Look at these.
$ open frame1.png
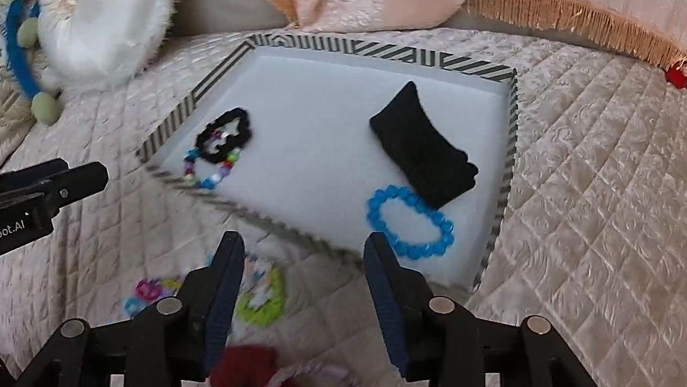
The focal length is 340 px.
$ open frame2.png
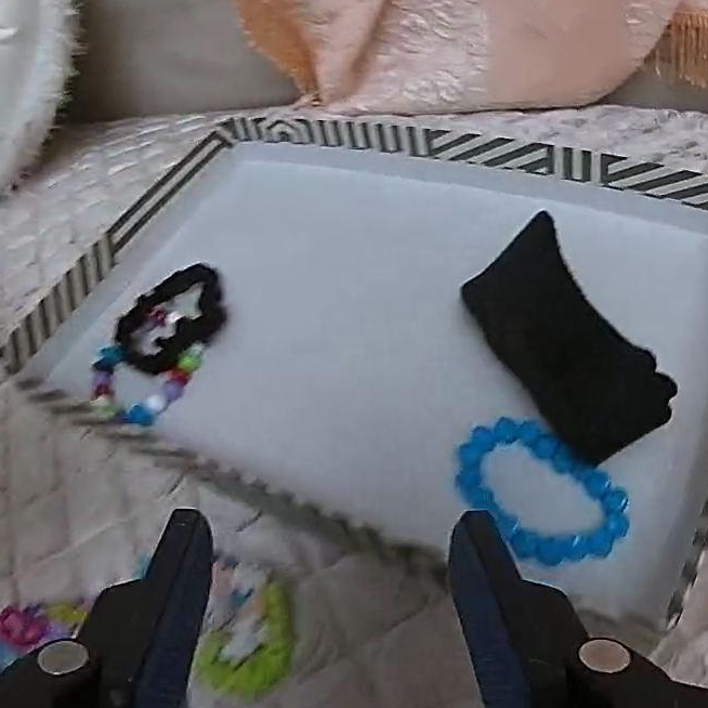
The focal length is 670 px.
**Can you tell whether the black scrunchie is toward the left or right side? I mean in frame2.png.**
left

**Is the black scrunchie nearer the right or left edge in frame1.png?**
left

